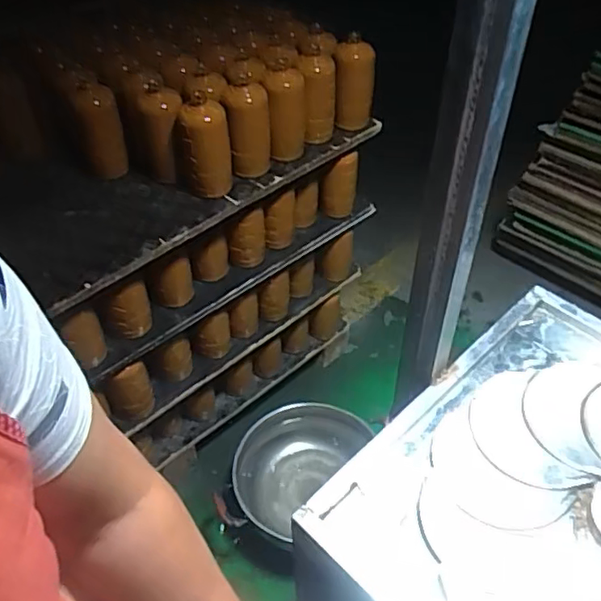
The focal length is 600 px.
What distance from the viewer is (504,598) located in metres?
0.641

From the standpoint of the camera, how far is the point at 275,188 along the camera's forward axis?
3.733ft

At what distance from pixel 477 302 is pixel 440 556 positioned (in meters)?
1.251

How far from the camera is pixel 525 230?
1.813 meters

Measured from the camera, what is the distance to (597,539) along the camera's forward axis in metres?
0.682

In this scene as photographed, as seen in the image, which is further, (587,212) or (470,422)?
(587,212)

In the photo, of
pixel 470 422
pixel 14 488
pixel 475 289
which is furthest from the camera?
pixel 475 289

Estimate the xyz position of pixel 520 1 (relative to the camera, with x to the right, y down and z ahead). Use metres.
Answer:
(0.175, -0.238, 0.477)

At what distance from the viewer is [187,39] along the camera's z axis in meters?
1.200

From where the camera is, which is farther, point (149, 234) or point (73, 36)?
point (73, 36)

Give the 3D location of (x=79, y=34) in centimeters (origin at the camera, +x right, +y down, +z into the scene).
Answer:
(-43.6, -52.5, 118.5)

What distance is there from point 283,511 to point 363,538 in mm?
656

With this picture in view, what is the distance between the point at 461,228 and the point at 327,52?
622 millimetres

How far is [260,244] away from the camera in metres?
1.202

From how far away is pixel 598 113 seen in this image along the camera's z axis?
145.7 cm

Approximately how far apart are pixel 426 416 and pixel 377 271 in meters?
1.146

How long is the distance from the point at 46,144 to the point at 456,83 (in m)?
0.809

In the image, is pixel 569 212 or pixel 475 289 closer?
pixel 569 212

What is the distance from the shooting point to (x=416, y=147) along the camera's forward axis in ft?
5.199

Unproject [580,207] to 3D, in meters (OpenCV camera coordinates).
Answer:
(0.757, -0.252, 1.626)

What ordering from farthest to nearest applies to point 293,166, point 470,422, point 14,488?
point 293,166
point 470,422
point 14,488

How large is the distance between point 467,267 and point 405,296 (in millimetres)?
1201

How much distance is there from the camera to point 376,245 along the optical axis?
190.2 cm
